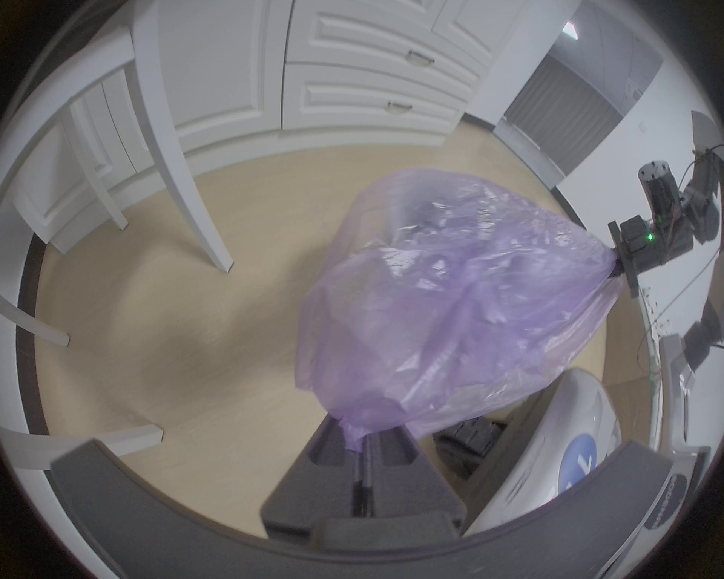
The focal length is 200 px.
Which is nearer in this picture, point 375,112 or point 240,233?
point 240,233

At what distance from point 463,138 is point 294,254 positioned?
1.422 meters

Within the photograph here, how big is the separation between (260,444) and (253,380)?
0.341ft

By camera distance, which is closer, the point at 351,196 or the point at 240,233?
the point at 240,233

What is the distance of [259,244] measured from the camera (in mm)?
367

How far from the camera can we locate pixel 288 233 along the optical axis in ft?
1.293

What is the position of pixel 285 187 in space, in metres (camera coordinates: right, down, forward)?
(-0.196, -0.262, 0.444)

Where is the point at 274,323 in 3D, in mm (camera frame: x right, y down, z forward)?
(-151, 57, 316)

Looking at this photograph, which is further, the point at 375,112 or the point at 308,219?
the point at 375,112

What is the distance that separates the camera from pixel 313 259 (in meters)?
0.385

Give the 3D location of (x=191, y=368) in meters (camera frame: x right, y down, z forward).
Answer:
(-0.284, 0.130, 0.247)

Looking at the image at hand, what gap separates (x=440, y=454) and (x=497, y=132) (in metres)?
2.936

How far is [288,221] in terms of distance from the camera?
15.99 inches

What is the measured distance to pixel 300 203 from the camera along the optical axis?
43.5 cm

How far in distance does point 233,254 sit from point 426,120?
840 millimetres

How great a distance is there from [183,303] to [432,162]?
36.70 inches

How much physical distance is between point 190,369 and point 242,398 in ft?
0.339

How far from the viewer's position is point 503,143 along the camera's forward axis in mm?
1505

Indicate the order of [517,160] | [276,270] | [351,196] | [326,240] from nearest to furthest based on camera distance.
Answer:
1. [276,270]
2. [326,240]
3. [351,196]
4. [517,160]

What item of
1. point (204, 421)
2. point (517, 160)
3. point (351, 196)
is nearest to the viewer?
point (204, 421)

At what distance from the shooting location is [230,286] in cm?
31.9

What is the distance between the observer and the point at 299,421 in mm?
262

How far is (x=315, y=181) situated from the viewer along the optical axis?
478 mm
